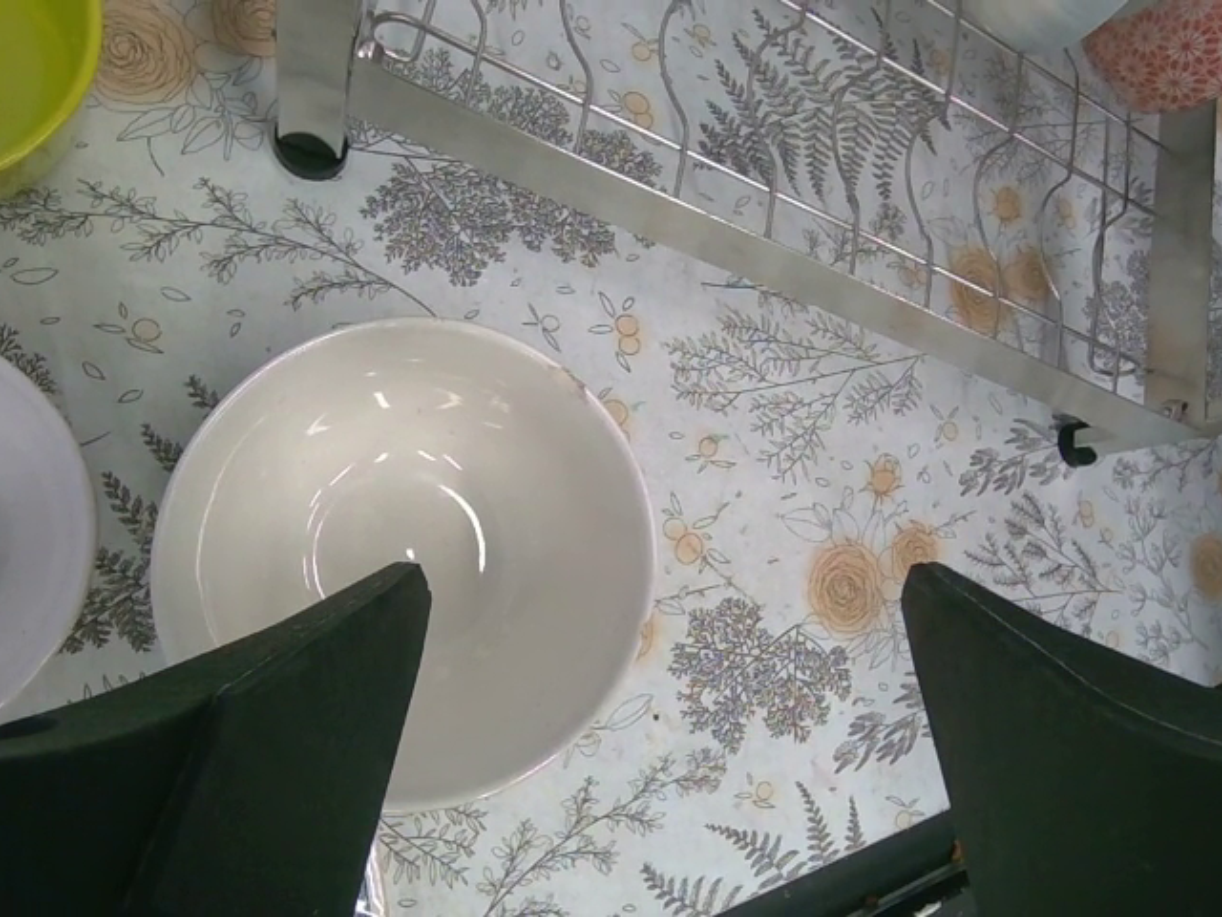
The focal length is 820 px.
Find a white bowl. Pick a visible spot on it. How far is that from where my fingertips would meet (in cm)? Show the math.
Where the fingertips would meet: at (669, 571), depth ≈ 14.9 cm
White bowl: at (411, 444), depth ≈ 25.0 cm
Ahead = object depth - fingertip depth = 25.0 - 14.9 = 10.1 cm
Right of the fingertips ≈ -8.0 cm
Down from the fingertips ≈ -2.6 cm
Straight-line distance = √(ahead² + right² + down²) = √(10.1² + (-8.0)² + (-2.6)²) = 13.1 cm
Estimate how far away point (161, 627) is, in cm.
17.0
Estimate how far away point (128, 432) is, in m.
0.248
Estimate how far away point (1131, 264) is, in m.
0.470
